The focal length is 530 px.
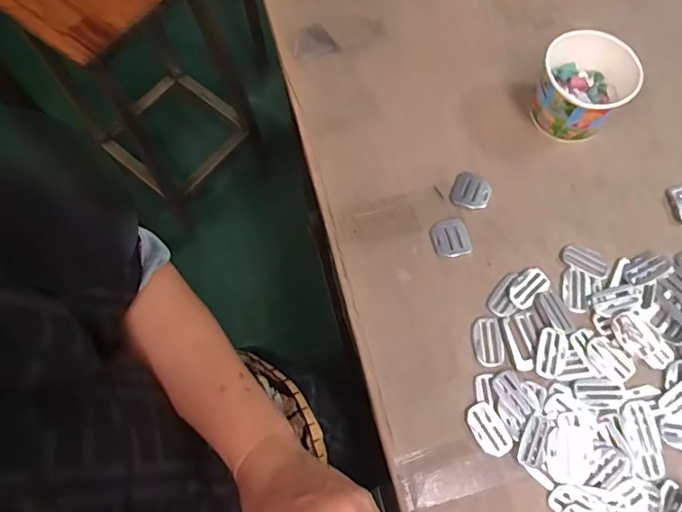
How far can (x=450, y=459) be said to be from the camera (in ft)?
1.53

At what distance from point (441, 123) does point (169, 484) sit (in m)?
0.46

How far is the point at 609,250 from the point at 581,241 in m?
0.03

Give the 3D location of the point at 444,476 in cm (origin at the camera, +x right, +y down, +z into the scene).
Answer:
(9.0, 19.1, 46.2)

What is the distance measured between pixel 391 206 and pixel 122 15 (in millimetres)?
644

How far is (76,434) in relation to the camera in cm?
27.2

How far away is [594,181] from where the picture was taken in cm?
57.3

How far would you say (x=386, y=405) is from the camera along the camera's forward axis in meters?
0.49

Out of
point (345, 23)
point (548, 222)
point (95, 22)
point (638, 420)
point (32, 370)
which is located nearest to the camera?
point (32, 370)

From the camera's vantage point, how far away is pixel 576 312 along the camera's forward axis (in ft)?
1.69

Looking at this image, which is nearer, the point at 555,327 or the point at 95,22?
the point at 555,327

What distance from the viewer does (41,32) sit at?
898 mm

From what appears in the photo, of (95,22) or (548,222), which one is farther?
(95,22)

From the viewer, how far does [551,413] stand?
1.568 ft

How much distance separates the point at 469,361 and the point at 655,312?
18.7cm

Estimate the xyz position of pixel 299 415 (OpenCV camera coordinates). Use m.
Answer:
(-0.045, 0.174, 0.584)

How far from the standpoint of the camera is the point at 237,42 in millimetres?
1849

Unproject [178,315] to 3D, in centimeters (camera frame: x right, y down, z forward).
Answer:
(-12.2, 4.5, 40.2)

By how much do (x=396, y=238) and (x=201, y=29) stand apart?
1558mm

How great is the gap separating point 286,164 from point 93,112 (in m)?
0.50

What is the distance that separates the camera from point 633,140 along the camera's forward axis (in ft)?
1.92

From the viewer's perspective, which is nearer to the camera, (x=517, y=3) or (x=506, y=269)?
(x=506, y=269)

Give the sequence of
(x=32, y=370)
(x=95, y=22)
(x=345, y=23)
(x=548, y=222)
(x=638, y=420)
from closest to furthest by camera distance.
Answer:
(x=32, y=370) → (x=638, y=420) → (x=548, y=222) → (x=345, y=23) → (x=95, y=22)
